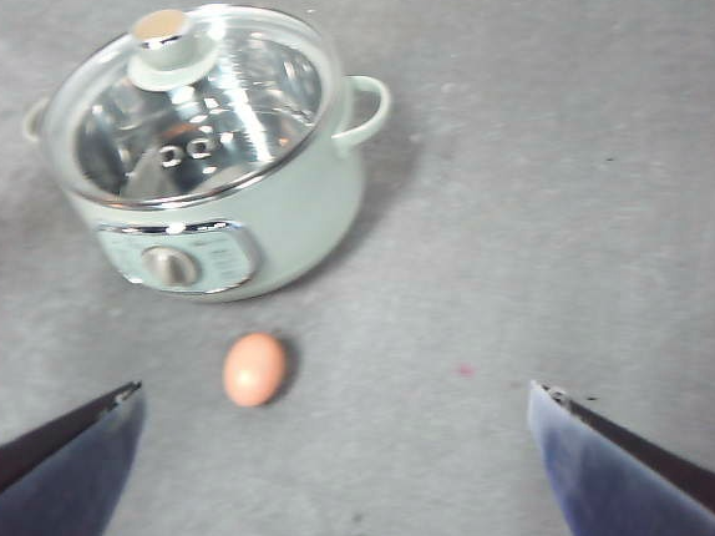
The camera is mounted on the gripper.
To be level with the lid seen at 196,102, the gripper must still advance 41.2 centimeters.
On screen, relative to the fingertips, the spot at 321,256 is higher.
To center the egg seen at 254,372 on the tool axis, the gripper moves 7.0 centimeters left and 13.3 centimeters down.
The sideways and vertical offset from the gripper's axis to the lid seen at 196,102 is 13.7 centimeters left and 4.5 centimeters up.
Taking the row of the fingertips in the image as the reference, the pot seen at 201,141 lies above it.
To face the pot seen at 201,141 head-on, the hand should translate 13.9 centimeters left and 1.1 centimeters up.
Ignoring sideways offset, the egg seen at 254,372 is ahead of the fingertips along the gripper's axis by 24.6 centimeters.
